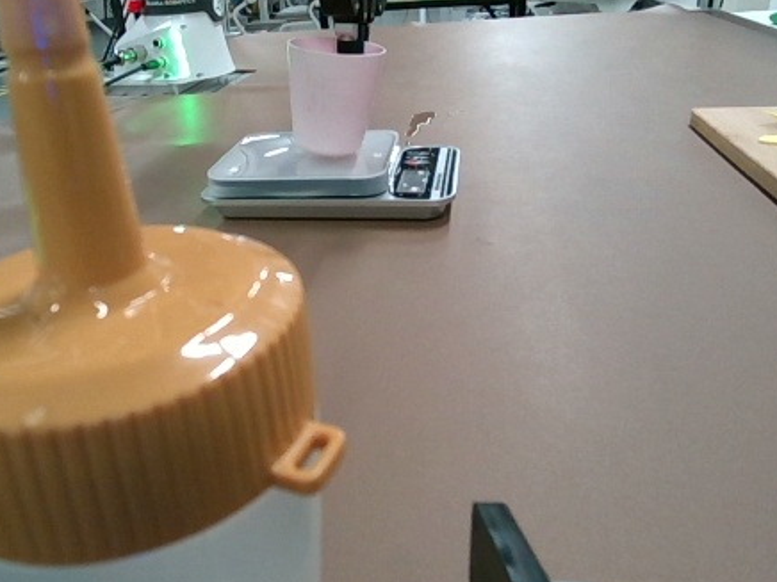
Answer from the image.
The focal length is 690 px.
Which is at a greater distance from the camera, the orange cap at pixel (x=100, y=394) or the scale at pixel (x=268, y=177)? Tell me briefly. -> I think the scale.
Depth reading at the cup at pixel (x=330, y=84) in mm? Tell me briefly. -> Roughly 537mm.
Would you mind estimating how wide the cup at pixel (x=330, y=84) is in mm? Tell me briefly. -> Close to 68mm.
